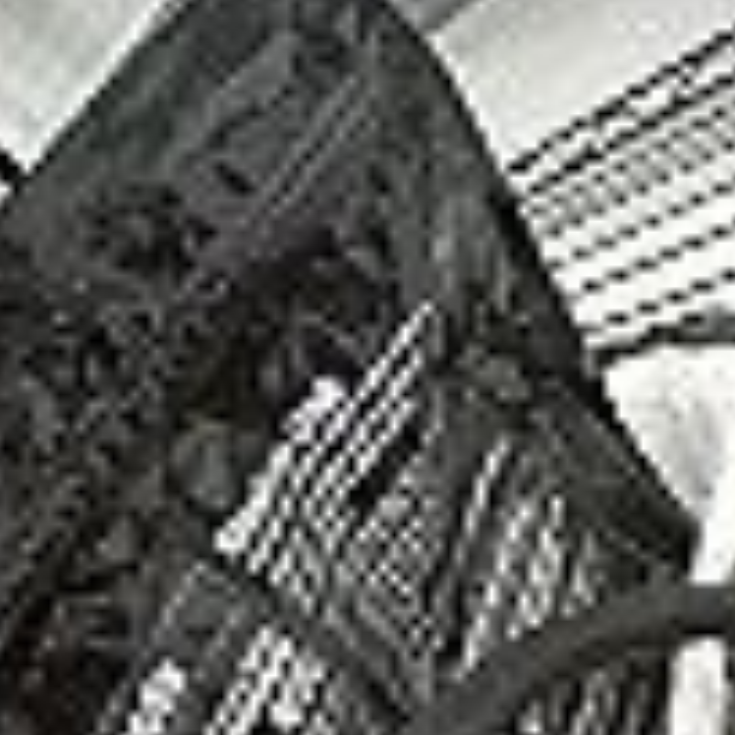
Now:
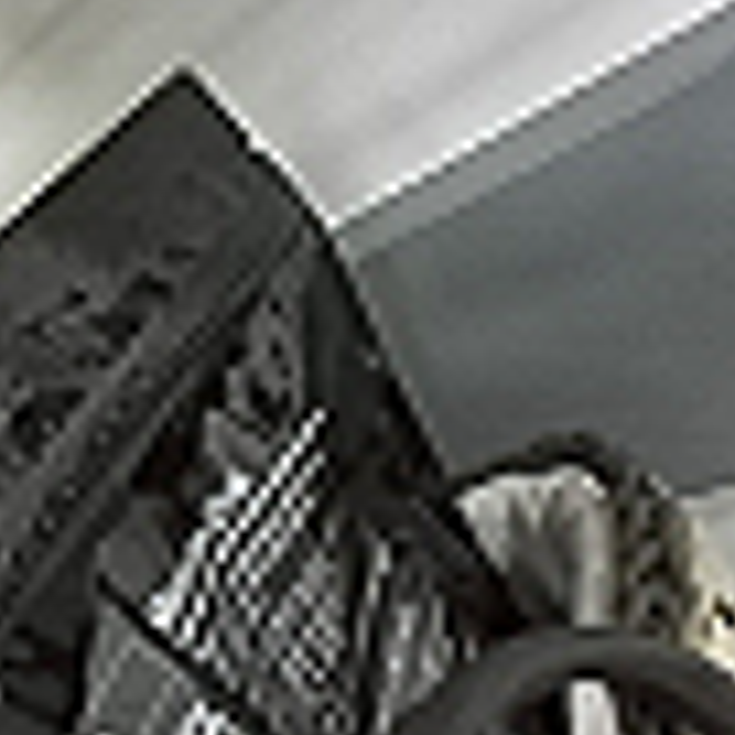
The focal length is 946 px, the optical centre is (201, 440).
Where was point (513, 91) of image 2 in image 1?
out of view
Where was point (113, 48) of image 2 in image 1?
out of view
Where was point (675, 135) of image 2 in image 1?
out of view
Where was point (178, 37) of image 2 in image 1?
out of view
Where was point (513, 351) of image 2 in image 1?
out of view
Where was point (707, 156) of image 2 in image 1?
out of view
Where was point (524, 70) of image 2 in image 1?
out of view
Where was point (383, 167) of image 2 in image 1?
out of view
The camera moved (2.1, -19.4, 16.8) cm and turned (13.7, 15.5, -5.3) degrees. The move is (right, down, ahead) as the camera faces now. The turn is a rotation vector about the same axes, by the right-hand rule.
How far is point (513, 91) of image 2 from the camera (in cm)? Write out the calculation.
Same point in image 1: out of view, so can't triangulate
Depth ≈ 25.0 cm
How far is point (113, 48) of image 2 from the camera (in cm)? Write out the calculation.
Same point in image 1: out of view, so can't triangulate
Depth ≈ 28.6 cm
